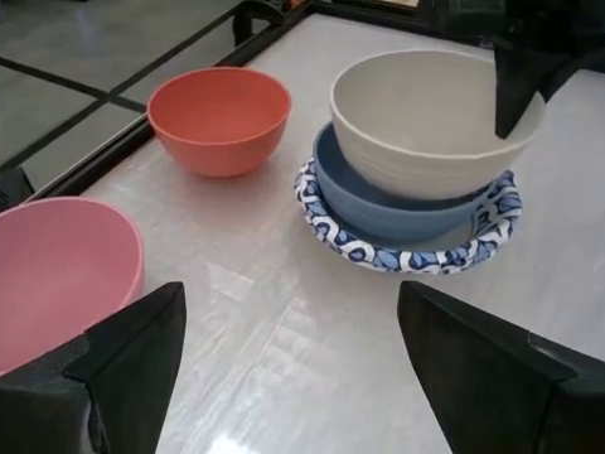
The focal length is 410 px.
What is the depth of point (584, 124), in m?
0.536
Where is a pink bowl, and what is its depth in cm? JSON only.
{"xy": [39, 273], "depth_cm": 33.9}
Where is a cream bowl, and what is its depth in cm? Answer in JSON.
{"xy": [411, 100], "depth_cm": 36.7}
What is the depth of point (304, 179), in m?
0.373
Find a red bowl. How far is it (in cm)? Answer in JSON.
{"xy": [218, 111], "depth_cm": 49.2}
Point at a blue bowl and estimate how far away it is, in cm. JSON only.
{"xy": [400, 220], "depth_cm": 30.8}
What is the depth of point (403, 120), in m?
0.372
